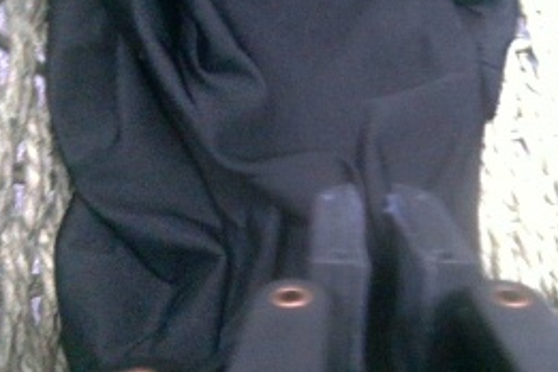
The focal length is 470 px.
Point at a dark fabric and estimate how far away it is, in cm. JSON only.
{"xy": [276, 69], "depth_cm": 9.8}
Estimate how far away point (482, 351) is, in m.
0.064
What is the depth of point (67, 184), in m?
0.098
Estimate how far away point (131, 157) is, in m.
0.096
